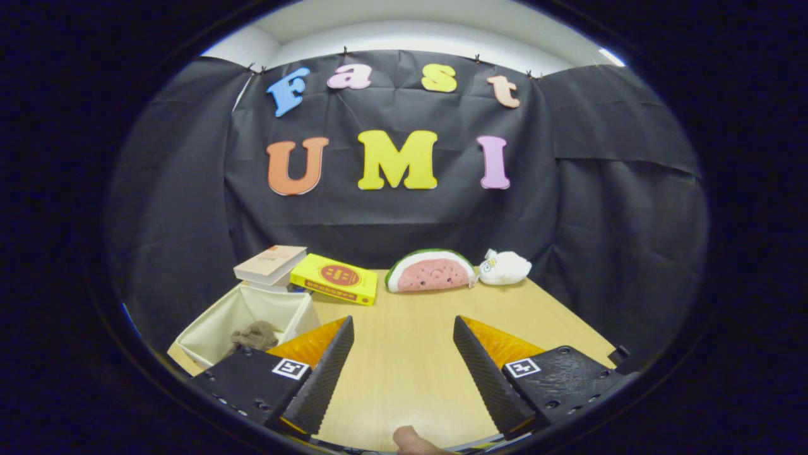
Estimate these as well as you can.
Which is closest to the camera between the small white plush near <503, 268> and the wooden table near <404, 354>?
Comparing the small white plush near <503, 268> with the wooden table near <404, 354>, the nearer to the camera is the wooden table.
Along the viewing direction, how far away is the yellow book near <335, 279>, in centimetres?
From the viewpoint of this photo, the yellow book near <335, 279> is 57.7 centimetres away.
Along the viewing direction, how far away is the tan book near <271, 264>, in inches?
The camera sees the tan book near <271, 264> at a depth of 21.8 inches.
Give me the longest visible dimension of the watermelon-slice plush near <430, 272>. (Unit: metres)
The longest measurement of the watermelon-slice plush near <430, 272> is around 0.271 metres.
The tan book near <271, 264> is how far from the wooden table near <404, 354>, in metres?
As the crow flies, the wooden table near <404, 354> to the tan book near <271, 264> is 0.518 metres.
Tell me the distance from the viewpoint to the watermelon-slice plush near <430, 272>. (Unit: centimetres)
In this image, the depth of the watermelon-slice plush near <430, 272> is roughly 62.6 centimetres.
